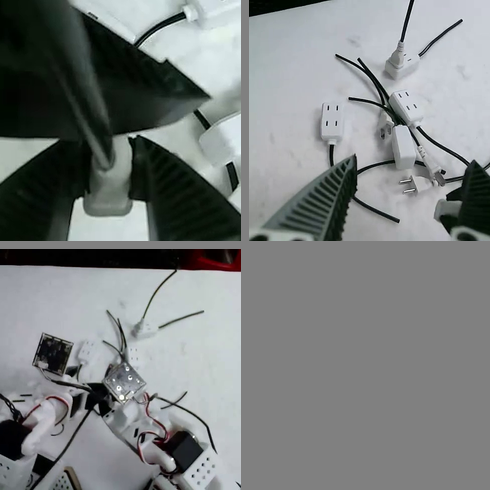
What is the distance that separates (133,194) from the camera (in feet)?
0.418

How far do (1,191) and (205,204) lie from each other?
48 mm

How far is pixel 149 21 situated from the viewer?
0.967 feet

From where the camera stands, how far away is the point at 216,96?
27.4cm

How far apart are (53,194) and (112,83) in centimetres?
4.0

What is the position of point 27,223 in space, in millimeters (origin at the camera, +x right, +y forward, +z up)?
(-20, 95, -22)

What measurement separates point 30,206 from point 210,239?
0.040 m

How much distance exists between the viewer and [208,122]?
0.876 ft

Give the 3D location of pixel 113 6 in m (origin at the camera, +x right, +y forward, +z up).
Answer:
(-0.005, 0.299, 0.081)

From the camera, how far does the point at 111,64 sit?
0.079 meters

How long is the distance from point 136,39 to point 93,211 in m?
0.179

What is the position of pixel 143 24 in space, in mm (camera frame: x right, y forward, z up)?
(16, 294, 67)

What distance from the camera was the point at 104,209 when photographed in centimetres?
13.1

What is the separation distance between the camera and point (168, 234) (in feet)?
0.305

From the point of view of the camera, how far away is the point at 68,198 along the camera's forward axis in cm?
11.2

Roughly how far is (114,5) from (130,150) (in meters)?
0.197

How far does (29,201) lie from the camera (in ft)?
0.336

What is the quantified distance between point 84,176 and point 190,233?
0.041 metres
